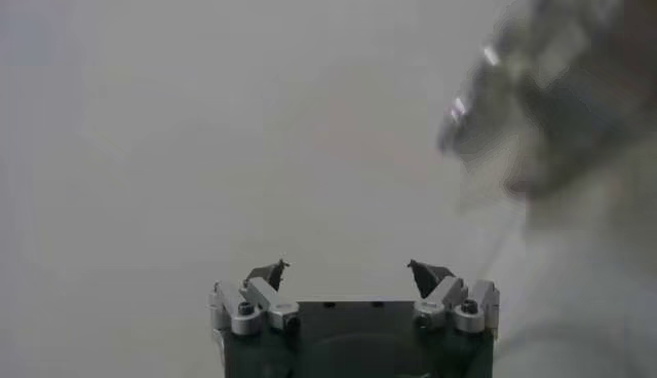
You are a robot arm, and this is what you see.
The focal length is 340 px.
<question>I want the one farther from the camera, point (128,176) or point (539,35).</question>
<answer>point (128,176)</answer>
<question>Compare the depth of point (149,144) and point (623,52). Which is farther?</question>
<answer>point (149,144)</answer>
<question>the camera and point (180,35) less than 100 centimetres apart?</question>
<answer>yes</answer>
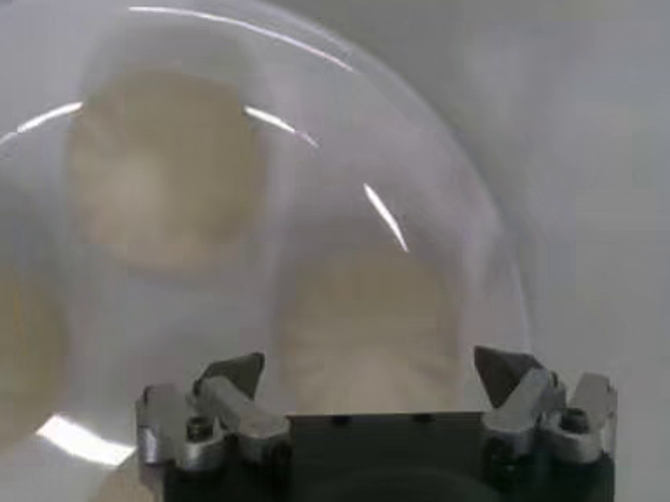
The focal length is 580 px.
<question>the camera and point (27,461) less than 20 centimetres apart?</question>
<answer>no</answer>
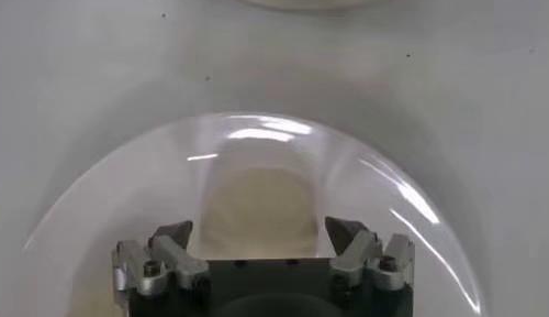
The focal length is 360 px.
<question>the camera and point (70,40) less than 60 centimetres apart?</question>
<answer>yes</answer>
